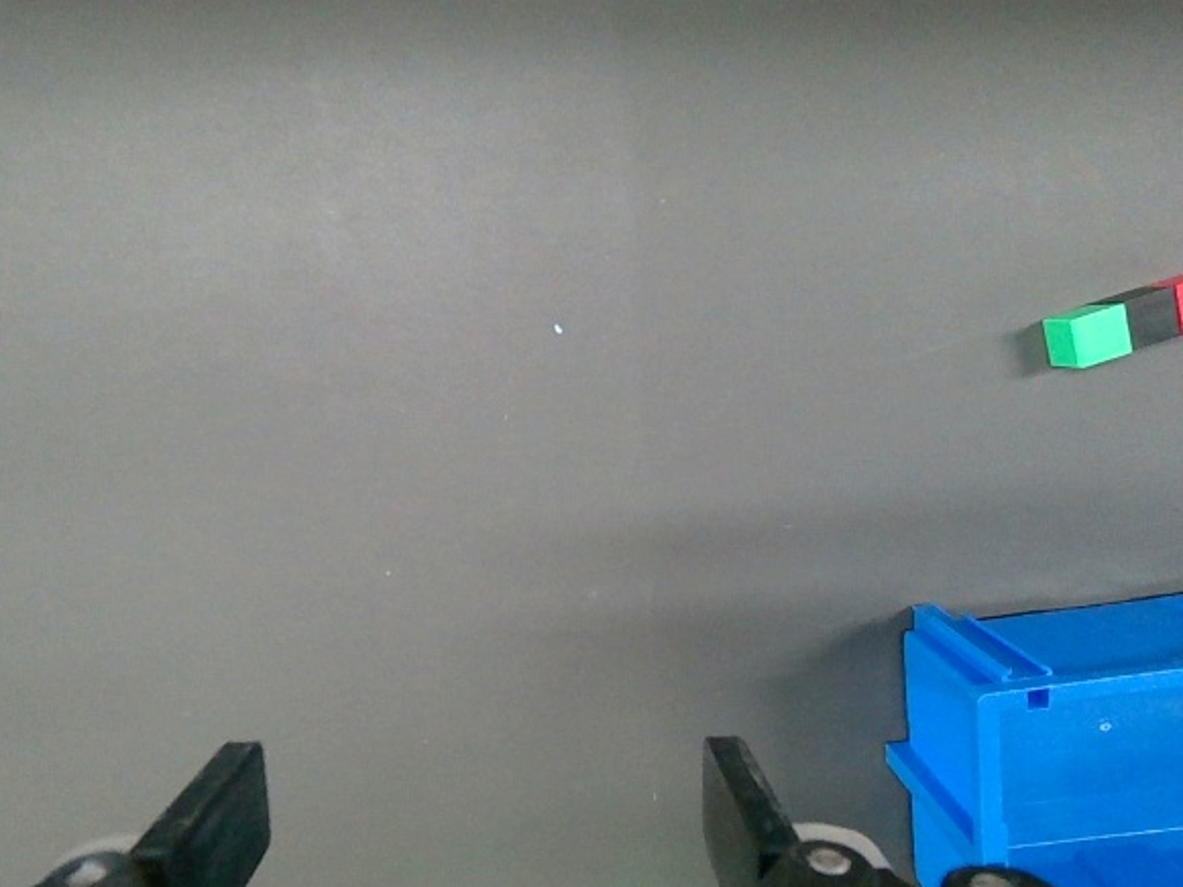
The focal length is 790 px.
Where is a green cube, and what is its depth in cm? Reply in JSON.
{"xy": [1086, 336], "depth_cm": 53.8}
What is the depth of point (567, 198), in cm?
55.6
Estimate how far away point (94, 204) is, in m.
0.560
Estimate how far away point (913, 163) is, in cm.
54.8
